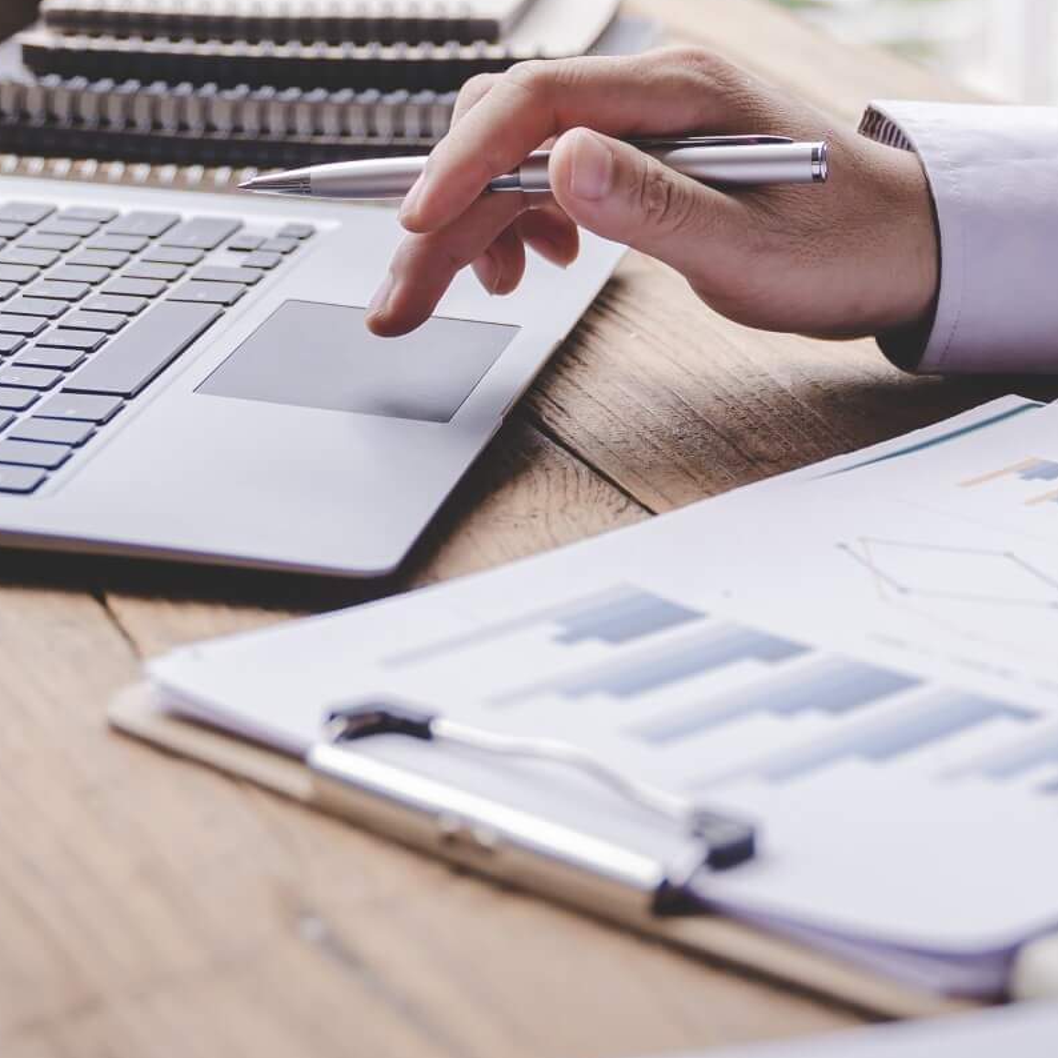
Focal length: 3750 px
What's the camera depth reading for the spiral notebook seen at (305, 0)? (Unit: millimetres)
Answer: 1124 millimetres
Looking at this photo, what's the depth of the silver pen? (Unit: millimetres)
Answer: 874 millimetres
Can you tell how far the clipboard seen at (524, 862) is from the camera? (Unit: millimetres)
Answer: 662 millimetres
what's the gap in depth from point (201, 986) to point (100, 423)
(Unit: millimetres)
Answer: 184 millimetres
